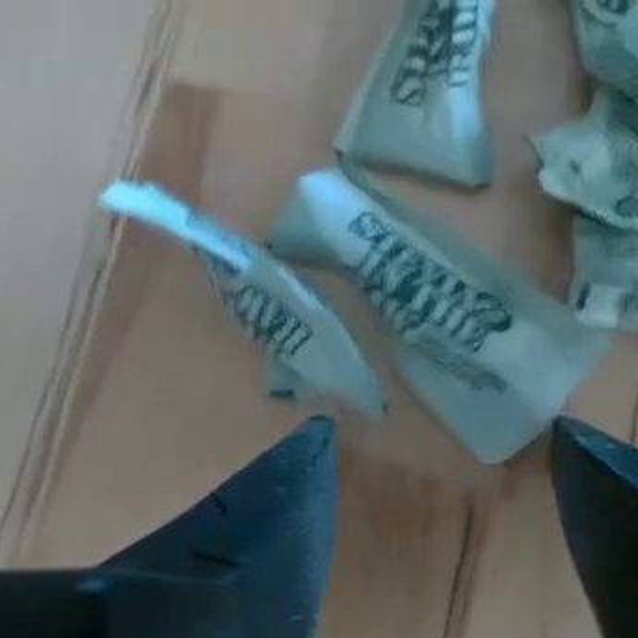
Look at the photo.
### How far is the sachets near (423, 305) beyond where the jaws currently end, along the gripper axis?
Around 6 millimetres to go.

